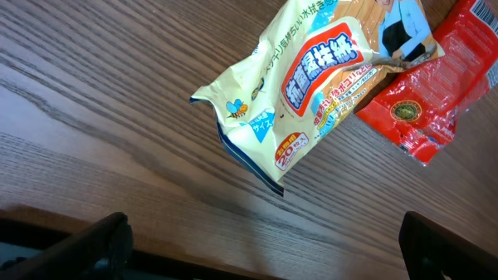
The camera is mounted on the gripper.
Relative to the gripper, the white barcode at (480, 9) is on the right.
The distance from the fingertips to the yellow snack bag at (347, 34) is 17 cm.
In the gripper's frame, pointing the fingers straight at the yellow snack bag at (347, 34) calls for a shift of 6 cm right and 5 cm up.
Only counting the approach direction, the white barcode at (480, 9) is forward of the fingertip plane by 20 cm.
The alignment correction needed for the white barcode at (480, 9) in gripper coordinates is 20 cm right and 6 cm up.
